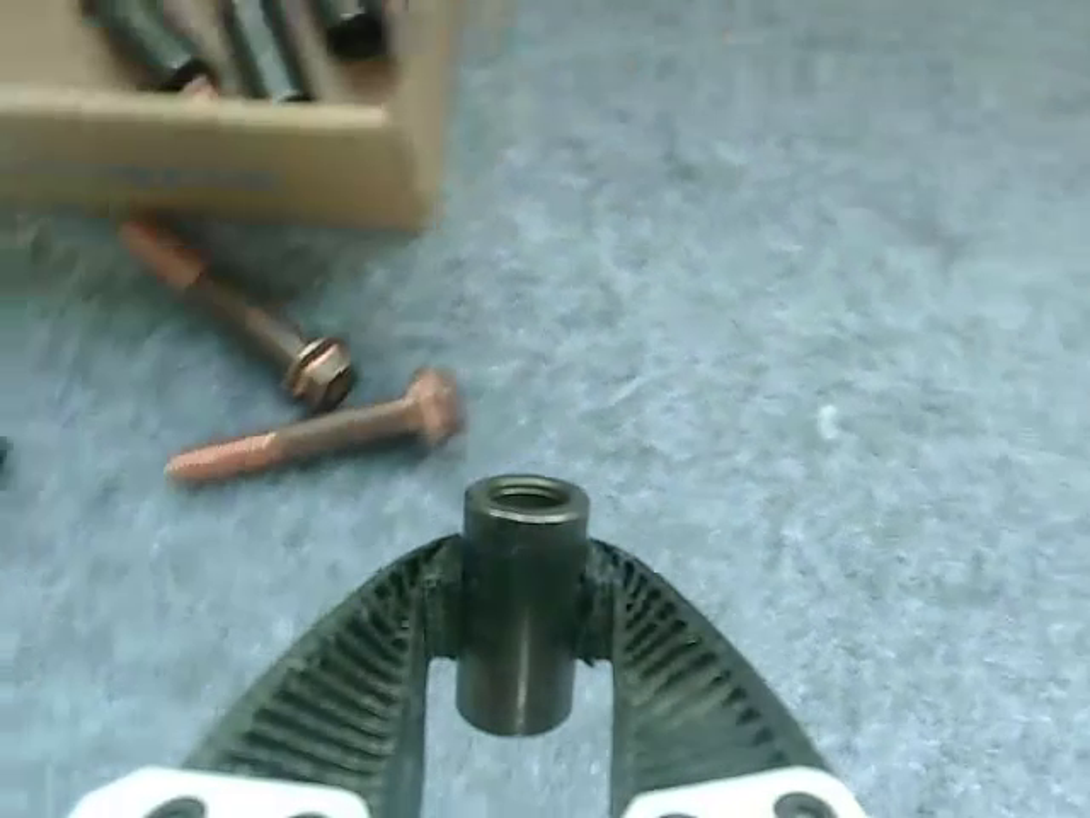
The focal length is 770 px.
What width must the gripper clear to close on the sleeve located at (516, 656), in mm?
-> 16 millimeters.
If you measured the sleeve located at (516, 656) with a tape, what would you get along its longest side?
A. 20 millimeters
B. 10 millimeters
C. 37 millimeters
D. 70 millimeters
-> C
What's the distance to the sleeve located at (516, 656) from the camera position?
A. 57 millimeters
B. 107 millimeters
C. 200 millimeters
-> B
